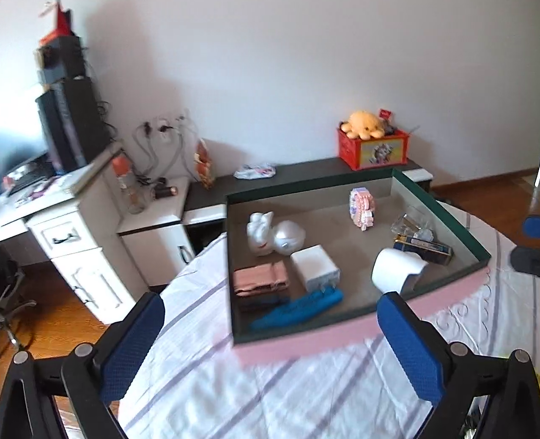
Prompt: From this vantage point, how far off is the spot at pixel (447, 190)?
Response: Close to 1657 mm.

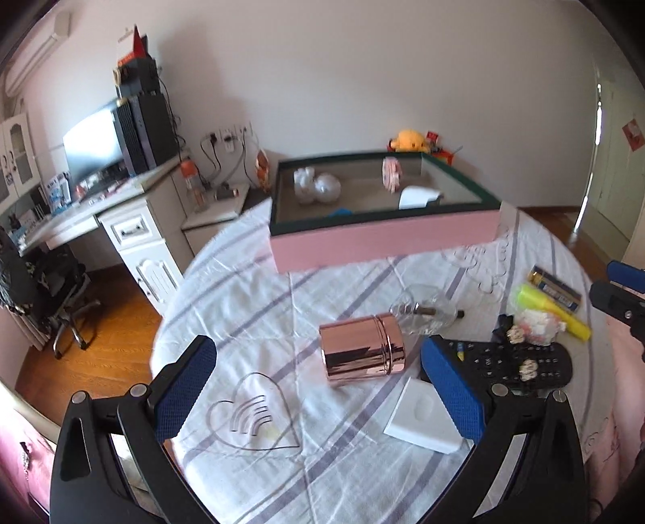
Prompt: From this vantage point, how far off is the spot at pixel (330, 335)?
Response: Close to 155 mm.

